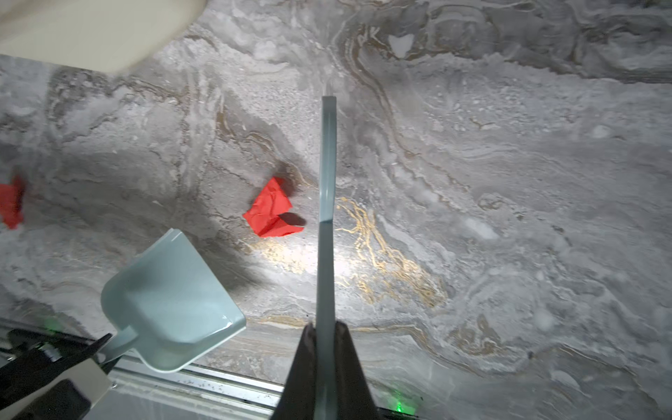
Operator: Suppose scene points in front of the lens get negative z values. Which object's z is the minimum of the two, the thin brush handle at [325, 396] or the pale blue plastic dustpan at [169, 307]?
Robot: The pale blue plastic dustpan.
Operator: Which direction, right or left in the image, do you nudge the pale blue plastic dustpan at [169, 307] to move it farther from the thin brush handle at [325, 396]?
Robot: Left.
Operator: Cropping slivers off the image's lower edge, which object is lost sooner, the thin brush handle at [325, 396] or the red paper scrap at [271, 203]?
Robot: The thin brush handle.
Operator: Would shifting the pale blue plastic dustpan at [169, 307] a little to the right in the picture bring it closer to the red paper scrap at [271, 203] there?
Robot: Yes.
